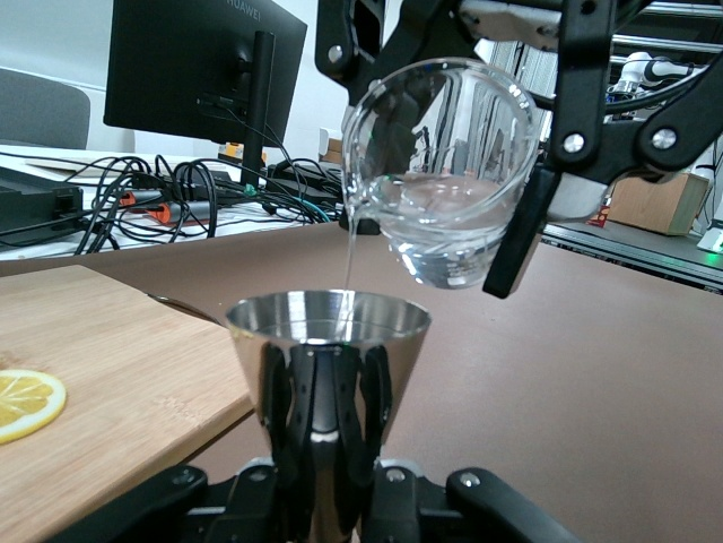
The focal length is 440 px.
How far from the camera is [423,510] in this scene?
0.339ft

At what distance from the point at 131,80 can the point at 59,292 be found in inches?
20.82

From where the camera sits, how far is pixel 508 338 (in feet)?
1.59

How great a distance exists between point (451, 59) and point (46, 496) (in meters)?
0.23

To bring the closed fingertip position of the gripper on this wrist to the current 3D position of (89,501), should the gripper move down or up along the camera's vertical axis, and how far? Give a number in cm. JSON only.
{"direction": "down", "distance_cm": 3.1}

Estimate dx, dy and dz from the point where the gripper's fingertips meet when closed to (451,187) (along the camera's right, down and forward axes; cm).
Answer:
(4.6, -10.0, 2.0)

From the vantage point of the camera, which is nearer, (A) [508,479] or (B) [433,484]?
(B) [433,484]

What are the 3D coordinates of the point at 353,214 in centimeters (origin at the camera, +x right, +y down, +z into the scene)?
(-0.6, -2.8, 20.0)

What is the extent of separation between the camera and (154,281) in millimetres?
433

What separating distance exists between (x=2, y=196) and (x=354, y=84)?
428 mm

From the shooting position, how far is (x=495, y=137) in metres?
0.18

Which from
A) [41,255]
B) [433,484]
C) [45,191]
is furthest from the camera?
[45,191]

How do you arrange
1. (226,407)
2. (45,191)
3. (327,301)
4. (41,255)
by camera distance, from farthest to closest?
1. (45,191)
2. (41,255)
3. (226,407)
4. (327,301)

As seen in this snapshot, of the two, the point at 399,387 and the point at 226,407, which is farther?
the point at 226,407

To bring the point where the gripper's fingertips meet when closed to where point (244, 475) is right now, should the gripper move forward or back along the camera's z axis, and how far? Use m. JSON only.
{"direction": "back", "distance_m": 0.053}

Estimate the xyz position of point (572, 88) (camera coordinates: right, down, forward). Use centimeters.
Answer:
(7.2, -6.6, 15.2)

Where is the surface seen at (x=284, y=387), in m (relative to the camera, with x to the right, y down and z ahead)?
(-0.017, 0.023, 0.089)

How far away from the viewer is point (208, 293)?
43.3 centimetres

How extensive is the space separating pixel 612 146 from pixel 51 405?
0.28m

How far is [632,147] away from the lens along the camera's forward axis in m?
0.15

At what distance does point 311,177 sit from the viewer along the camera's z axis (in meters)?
1.12

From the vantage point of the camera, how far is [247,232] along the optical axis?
2.246 feet

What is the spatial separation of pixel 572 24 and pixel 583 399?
13.11 inches

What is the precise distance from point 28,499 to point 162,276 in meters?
0.30

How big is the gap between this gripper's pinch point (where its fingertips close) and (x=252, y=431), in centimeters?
11.6

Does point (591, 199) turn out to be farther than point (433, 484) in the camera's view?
Yes

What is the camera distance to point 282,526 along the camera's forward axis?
0.319ft
